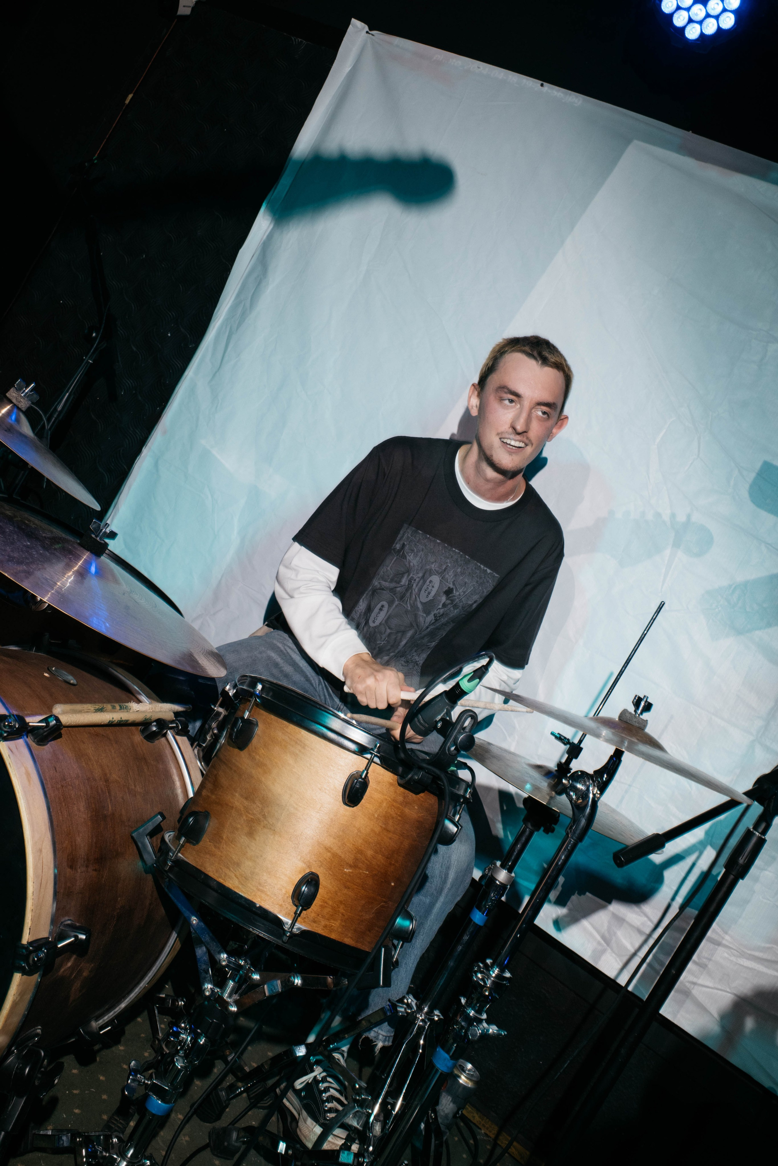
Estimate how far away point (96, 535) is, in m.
1.24
